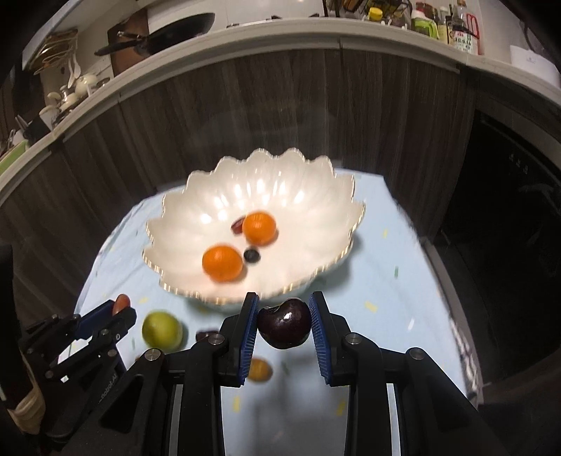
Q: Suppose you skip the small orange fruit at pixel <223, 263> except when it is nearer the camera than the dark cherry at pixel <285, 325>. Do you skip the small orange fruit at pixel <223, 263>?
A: yes
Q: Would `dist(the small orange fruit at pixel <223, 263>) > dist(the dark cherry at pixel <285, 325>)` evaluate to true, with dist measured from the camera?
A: yes
